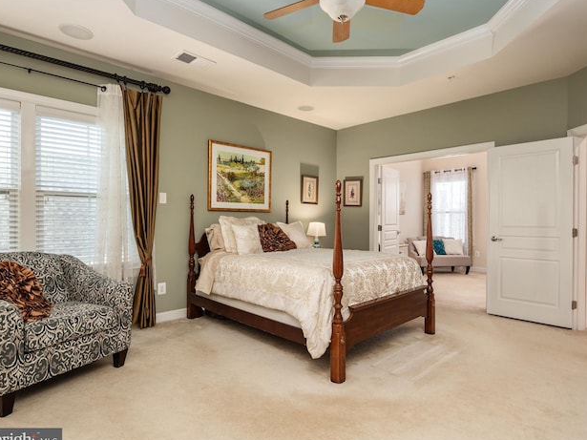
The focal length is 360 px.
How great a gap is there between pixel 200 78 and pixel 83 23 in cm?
126

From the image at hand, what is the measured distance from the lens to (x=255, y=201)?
4783 mm

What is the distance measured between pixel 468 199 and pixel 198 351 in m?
6.85

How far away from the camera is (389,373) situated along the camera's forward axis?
8.61 ft

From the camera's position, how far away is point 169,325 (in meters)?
3.76

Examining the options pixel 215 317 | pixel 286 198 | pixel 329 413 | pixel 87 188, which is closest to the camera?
pixel 329 413

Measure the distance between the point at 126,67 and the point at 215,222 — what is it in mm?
1905

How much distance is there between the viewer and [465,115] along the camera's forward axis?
4516 millimetres

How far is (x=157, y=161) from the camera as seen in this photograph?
377 centimetres

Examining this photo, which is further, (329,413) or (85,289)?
(85,289)

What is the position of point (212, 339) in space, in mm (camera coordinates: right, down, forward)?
(-769, 1130, 3365)

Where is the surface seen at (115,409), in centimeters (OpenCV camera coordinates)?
(-106, 112, 210)

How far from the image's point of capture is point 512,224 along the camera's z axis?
405 cm

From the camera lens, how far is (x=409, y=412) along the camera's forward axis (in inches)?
82.1

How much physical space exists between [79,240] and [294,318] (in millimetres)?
2177

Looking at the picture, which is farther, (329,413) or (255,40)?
(255,40)

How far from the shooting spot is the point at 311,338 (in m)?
2.59

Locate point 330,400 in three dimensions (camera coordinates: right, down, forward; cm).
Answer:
(23, 114, 223)

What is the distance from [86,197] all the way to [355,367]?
9.48ft

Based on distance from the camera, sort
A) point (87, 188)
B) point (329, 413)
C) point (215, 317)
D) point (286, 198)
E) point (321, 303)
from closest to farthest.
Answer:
point (329, 413)
point (321, 303)
point (87, 188)
point (215, 317)
point (286, 198)

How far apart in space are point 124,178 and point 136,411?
88.2 inches

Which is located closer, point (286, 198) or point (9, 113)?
point (9, 113)

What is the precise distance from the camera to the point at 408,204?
8.26m
